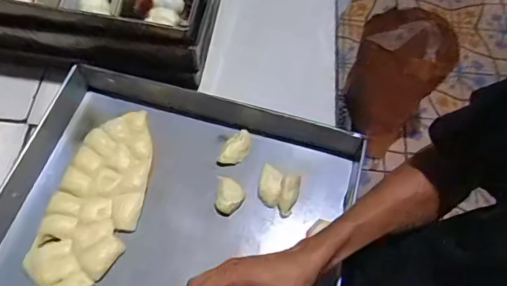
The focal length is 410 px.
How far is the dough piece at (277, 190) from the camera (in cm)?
59.9
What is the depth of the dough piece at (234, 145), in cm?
63.4
